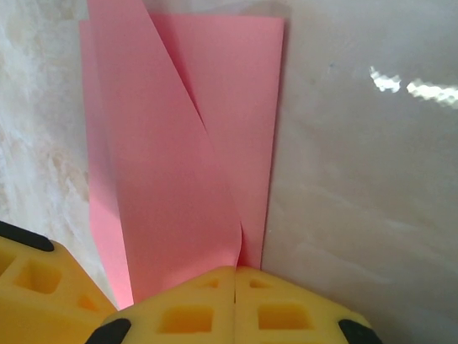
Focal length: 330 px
What distance lies between the creased pink-red paper sheet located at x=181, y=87 and the tips of the gripper? It measures 56 mm.
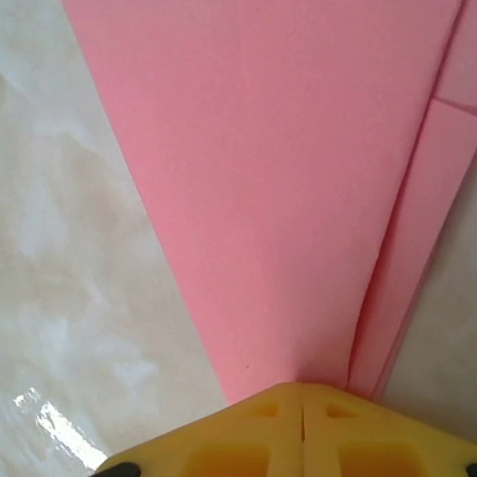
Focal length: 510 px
What distance lies between the paper located at x=266, y=44 and the tips of the gripper? It measures 65 mm.
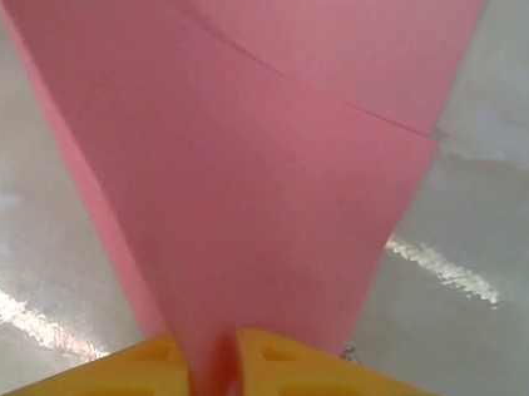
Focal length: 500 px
What distance lies between the creased pink-red paper sheet located at x=242, y=31 and the tips of the gripper? It measures 62 mm.
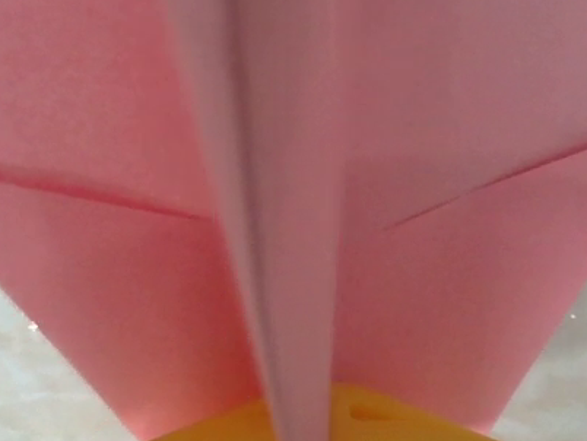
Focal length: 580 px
What distance lies between the paper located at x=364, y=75 and the tips of the gripper? It measures 53 mm.
